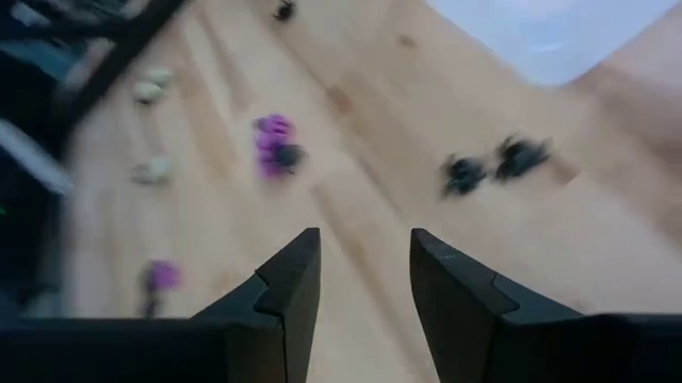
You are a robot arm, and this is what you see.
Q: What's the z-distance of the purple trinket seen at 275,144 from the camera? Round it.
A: about 28 cm
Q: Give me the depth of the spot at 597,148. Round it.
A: about 17 cm
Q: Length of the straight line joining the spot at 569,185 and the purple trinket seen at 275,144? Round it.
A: about 20 cm
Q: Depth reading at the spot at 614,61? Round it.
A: about 18 cm
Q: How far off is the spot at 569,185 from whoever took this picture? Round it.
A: about 17 cm
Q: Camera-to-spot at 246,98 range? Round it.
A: about 34 cm
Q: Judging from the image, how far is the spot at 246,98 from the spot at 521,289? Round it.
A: about 32 cm
